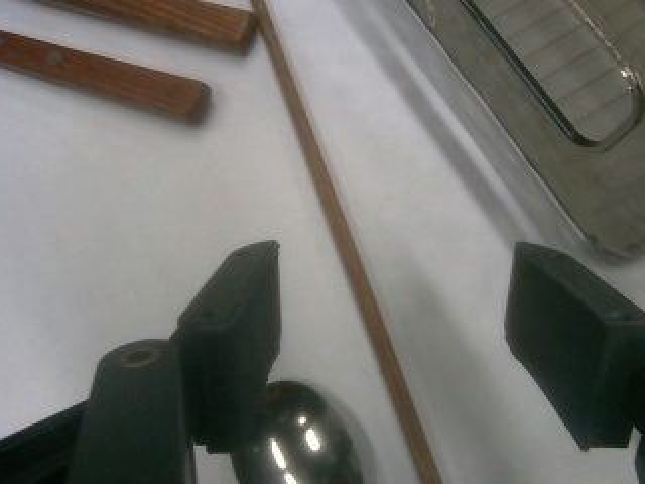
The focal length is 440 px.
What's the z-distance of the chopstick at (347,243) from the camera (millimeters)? About 151mm
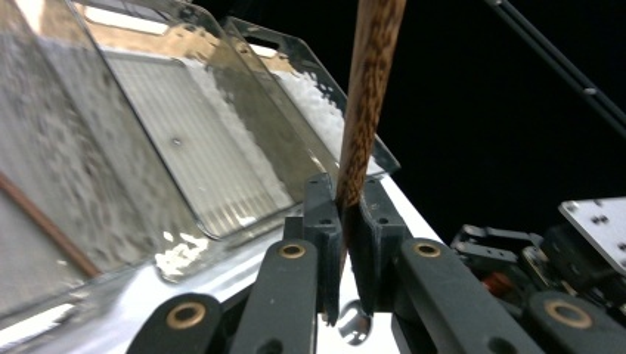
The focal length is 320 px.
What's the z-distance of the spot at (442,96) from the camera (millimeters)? About 1122mm
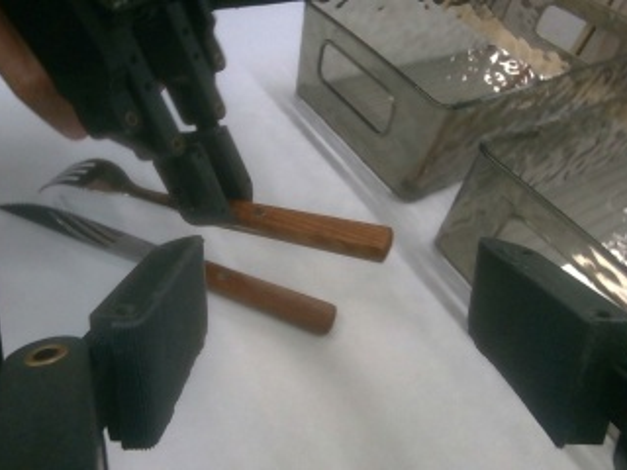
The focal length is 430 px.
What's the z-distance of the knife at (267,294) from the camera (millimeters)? About 218mm
